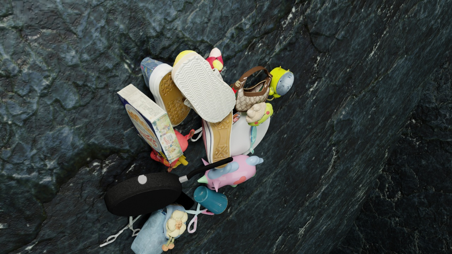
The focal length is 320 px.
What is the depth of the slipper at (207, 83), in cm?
76.0
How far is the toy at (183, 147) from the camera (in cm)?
87.1
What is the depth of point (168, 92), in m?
0.72
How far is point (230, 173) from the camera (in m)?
1.02
